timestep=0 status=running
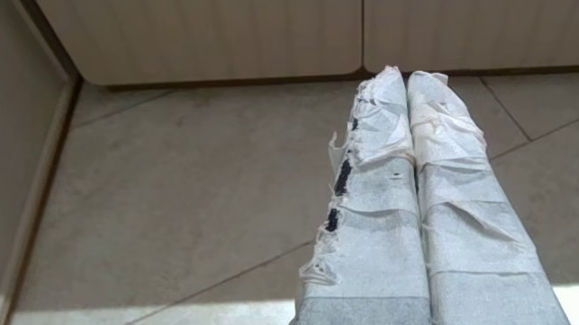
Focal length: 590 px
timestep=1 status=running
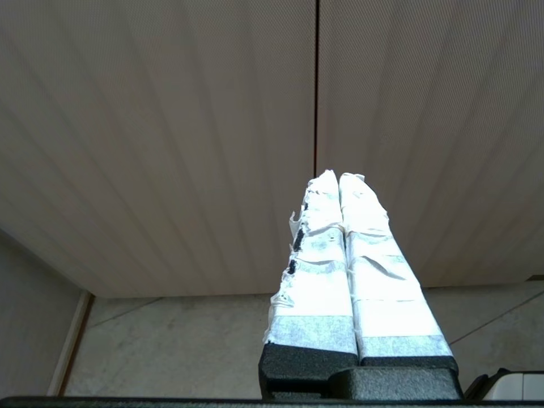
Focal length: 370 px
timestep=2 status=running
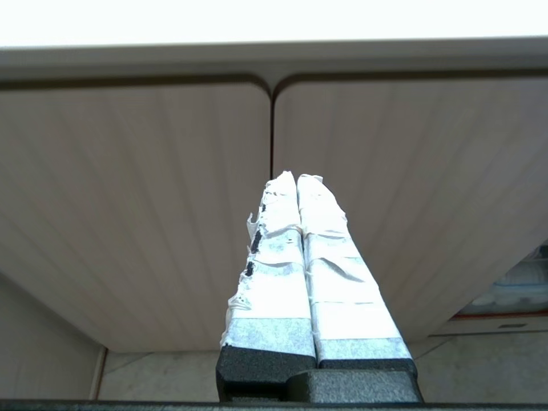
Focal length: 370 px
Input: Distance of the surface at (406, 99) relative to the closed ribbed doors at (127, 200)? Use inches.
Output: 12.4
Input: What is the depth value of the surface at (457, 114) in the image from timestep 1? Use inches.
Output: 13.5
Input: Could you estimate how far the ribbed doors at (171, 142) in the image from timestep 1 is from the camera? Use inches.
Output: 15.2
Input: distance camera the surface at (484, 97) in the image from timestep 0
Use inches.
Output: 35.5
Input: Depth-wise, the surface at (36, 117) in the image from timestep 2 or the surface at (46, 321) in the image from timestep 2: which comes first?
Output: surface at (36, 117) in the image from timestep 2
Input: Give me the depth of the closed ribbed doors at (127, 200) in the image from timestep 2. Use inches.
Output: 16.8
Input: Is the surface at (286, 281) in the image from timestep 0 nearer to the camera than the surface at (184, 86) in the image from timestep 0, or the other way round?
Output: surface at (286, 281) in the image from timestep 0
